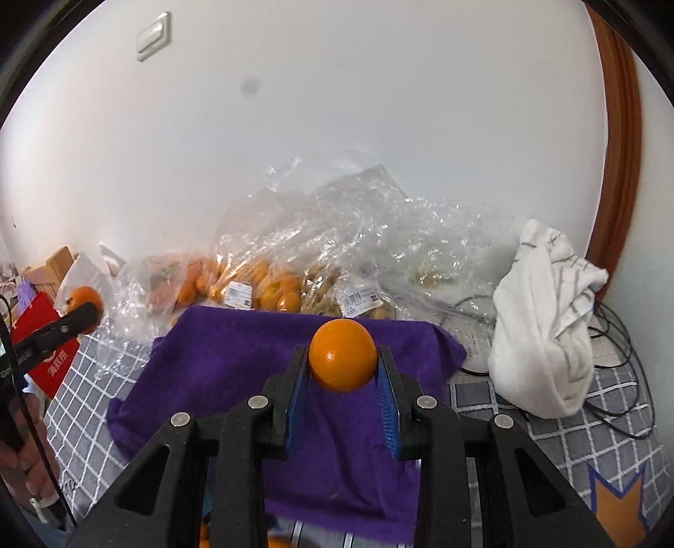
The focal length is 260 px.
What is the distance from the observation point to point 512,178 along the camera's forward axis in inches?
12.12

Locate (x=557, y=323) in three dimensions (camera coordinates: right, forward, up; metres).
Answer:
(0.206, 0.183, -0.035)

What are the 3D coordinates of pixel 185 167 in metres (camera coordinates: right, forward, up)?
(-0.277, 0.362, 0.211)

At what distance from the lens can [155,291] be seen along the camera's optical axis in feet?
1.159

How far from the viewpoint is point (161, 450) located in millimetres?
48

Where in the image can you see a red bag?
(65, 355)

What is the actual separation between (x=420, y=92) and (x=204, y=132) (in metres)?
0.335

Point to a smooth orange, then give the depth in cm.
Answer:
(342, 354), 10.2 cm

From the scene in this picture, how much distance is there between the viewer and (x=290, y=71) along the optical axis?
26.5 cm

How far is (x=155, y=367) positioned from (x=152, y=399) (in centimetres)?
4.3

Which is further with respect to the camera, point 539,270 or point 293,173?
point 293,173

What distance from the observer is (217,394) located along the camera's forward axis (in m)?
0.251

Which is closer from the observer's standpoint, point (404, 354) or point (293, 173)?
point (404, 354)

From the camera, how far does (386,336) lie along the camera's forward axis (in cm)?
27.2

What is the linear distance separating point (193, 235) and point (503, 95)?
58.3cm

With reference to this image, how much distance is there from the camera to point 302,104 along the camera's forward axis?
0.295 meters

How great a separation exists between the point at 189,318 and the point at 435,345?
31.7cm

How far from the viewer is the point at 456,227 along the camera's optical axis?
0.288 m

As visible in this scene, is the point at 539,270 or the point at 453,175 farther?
the point at 453,175
